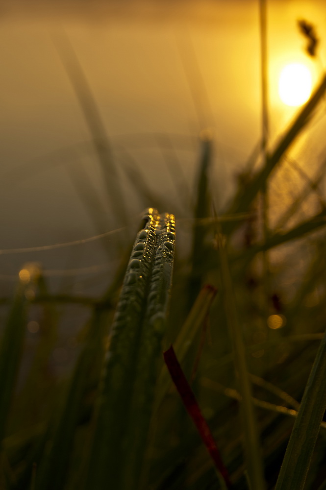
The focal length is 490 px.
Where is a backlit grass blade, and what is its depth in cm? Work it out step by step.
Location: (197, 217)
Edge pixels: (190, 306), (206, 132)
Size in the image = √((206 - 190)² + (306 - 132)²) = 175 px
Actual size ≈ 7.1 cm
Distance = focal length · actual size / size in the image = 490 · 7.1 / 175 = 19.9 cm
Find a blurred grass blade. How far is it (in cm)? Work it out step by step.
Location: (91, 123)
Edge pixels: (61, 29), (125, 223)
Size in the image = √((125 - 61)² + (223 - 29)²) = 204 px
Actual size ≈ 12.7 cm
Distance = focal length · actual size / size in the image = 490 · 12.7 / 204 = 30.5 cm
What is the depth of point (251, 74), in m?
0.375
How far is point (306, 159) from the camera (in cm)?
23.8
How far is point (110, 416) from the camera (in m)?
0.103
